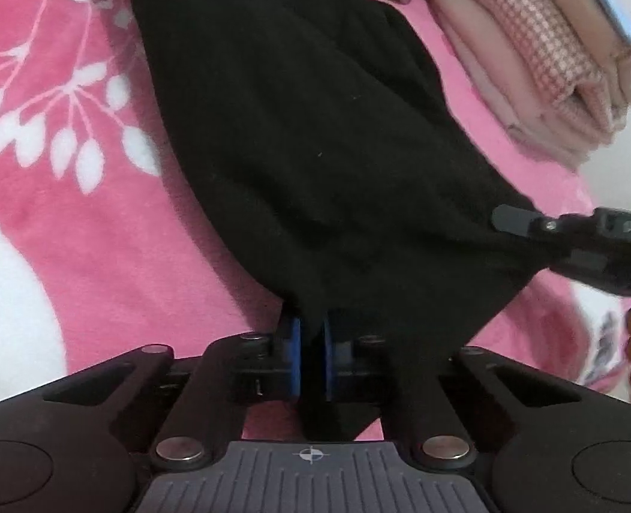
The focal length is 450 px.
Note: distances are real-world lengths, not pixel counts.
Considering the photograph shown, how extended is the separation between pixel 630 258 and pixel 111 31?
301mm

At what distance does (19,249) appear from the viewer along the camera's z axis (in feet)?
0.38

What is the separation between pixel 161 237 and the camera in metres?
0.15

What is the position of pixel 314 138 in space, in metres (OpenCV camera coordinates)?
(-0.001, -0.055, 0.206)

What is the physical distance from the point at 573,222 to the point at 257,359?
0.684 feet

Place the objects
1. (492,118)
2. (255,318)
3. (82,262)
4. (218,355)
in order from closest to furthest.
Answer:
(218,355), (82,262), (255,318), (492,118)

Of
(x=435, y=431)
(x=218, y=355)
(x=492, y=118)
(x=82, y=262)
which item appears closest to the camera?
(x=435, y=431)

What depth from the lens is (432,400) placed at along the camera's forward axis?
0.08 m

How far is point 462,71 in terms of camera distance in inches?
19.26

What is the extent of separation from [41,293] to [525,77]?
50.6cm

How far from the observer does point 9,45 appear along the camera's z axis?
0.453ft

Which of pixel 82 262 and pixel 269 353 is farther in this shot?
pixel 82 262

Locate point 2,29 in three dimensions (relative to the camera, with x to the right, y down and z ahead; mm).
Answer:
(-132, -92, 138)

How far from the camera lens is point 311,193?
0.609ft

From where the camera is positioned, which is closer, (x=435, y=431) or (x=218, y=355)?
(x=435, y=431)

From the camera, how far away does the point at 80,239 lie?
0.13m

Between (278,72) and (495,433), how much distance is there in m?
0.18

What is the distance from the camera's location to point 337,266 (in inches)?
7.16

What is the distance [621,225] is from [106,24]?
287 mm

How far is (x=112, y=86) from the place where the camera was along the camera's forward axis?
163 mm

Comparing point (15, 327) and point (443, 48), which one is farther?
point (443, 48)

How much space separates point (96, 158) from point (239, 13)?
0.11 metres

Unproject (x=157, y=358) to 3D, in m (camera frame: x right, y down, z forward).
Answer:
(-0.034, 0.023, 0.093)
